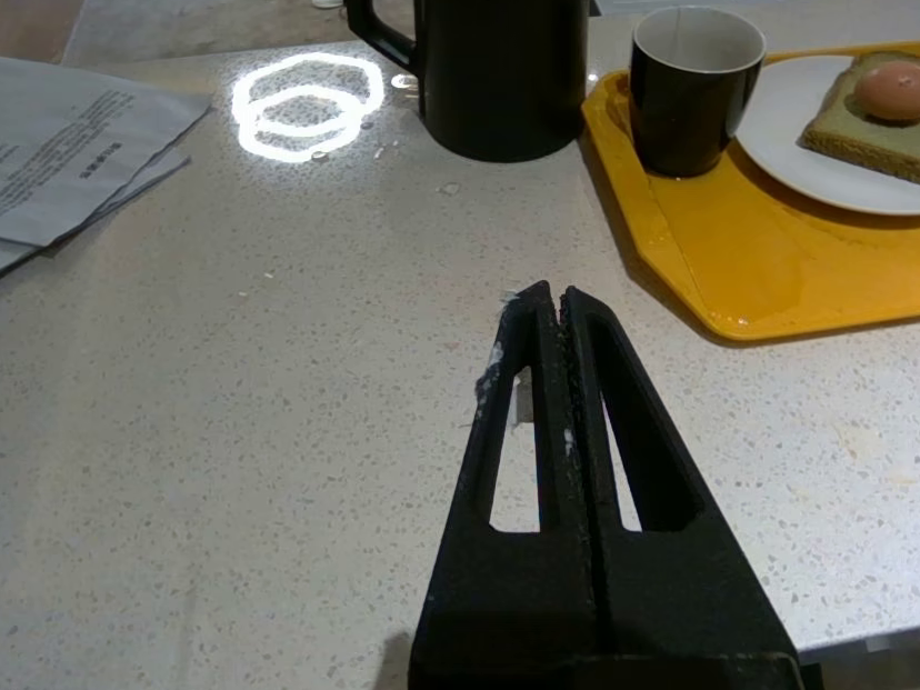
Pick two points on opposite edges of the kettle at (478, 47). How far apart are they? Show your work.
Real size ≈ 16.9 cm
Opposite edges: (372, 47), (585, 47)
Size in pixels = 585 − 372 = 213 px
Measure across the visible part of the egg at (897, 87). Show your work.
Real size ≈ 4.3 cm
Opposite edges: (897, 61), (897, 120)
Size in pixels = 120 − 61 = 59 px
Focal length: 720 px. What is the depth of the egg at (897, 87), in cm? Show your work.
Depth = focal length × real size ÷ size in pixels = 720 × 4.3 ÷ 59 = 52.5 cm
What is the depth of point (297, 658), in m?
0.332
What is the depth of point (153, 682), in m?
0.326
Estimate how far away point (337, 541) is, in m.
0.368
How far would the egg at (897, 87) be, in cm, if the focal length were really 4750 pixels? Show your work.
Depth = focal length × real size ÷ size in pixels = 4750 × 4.3 ÷ 59 = 346.2 cm
